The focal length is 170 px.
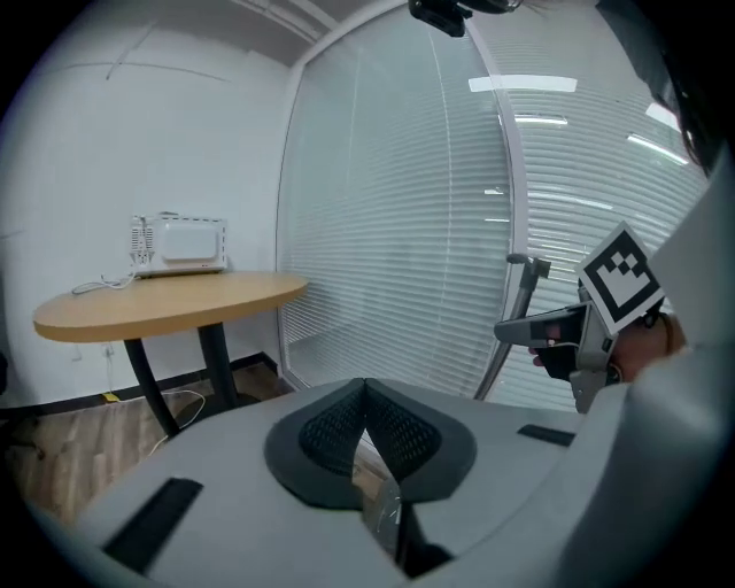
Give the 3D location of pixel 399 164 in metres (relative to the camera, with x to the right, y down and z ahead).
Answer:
(0.104, -0.379, 0.429)

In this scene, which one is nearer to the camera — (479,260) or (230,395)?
(479,260)

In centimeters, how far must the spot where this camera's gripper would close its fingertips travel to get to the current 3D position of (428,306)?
37.5

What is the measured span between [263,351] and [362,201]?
1.198m

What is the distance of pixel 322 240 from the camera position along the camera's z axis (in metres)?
0.656

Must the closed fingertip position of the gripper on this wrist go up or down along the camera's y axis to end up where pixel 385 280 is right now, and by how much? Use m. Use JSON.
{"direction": "up", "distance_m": 0.096}

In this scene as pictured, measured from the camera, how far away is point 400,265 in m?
0.479

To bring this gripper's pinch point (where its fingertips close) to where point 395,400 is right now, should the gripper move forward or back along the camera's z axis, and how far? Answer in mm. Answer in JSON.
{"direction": "back", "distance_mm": 30}

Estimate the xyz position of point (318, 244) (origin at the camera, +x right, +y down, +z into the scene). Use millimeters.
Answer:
(-179, -206, 671)

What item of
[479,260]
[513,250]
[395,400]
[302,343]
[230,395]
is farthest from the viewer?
[302,343]

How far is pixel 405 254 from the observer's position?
46.4 centimetres

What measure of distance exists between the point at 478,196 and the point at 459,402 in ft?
1.453

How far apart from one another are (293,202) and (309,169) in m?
0.175

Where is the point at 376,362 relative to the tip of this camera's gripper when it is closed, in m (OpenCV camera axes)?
(0.037, 0.181, 0.469)

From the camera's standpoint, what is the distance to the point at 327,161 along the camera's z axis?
586 millimetres

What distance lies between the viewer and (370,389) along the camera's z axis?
96mm

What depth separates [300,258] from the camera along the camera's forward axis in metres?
0.757

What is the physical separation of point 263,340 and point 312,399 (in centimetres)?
128.1

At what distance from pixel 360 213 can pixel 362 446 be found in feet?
3.081

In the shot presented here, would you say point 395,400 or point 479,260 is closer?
point 395,400

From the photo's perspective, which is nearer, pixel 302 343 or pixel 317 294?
pixel 317 294

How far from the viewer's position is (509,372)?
323mm

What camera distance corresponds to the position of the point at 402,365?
1.692ft

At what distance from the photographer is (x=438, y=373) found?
1.461 feet

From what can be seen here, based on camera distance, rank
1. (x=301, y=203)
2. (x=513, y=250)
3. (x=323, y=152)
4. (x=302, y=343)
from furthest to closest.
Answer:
(x=302, y=343), (x=301, y=203), (x=323, y=152), (x=513, y=250)

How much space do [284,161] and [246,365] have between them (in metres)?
1.339

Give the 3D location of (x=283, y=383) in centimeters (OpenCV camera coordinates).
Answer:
(-51.0, 56.1, 98.1)
